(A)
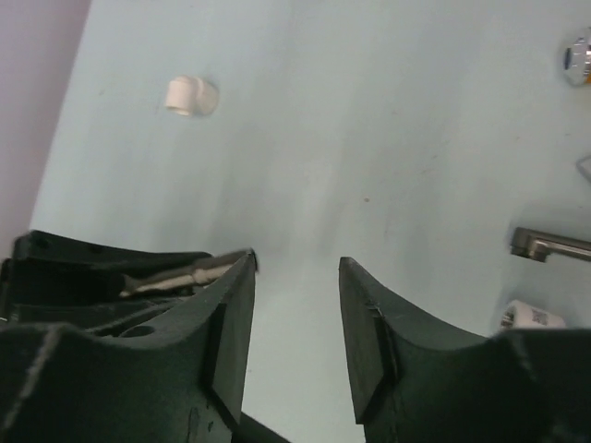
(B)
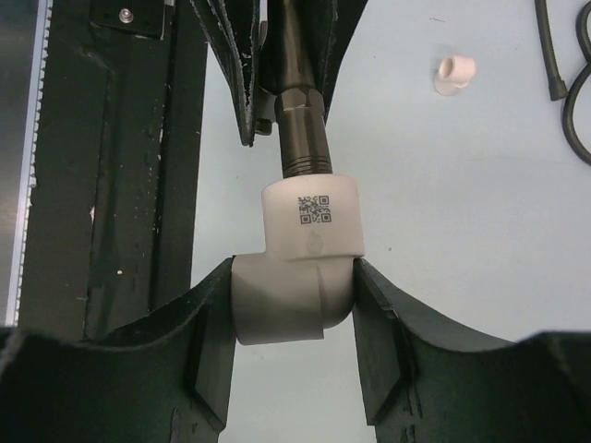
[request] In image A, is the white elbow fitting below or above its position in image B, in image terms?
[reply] Above.
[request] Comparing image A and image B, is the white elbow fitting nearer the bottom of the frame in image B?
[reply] Yes.
